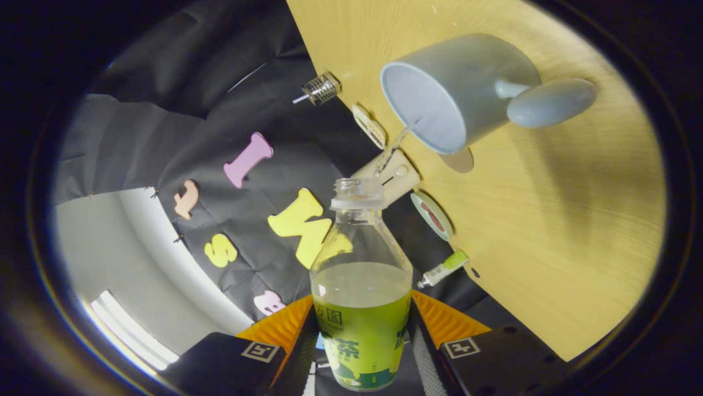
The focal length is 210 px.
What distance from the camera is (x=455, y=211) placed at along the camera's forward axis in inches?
17.44

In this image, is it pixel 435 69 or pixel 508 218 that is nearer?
pixel 435 69

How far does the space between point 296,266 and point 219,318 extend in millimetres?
1412

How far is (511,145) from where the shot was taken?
0.161 meters

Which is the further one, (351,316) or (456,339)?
(351,316)

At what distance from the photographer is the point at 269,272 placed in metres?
1.002

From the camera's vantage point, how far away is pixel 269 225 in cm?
93.3

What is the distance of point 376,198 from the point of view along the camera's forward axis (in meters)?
0.107

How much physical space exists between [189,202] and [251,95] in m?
0.796

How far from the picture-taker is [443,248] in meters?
0.831

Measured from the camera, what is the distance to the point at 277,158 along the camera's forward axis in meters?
0.849

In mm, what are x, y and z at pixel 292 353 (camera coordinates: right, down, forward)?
(-27, 77, 61)

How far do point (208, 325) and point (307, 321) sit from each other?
7.768 feet

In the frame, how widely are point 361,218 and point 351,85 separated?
0.521 m

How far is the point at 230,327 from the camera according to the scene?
4.450 feet

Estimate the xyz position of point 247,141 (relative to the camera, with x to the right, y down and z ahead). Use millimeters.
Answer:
(-487, -306, 847)

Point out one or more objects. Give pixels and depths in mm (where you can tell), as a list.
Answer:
- bottle [361,293]: 88 mm
- cup [454,91]: 78 mm
- bench [557,230]

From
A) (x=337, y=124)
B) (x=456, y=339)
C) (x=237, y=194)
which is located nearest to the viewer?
(x=456, y=339)
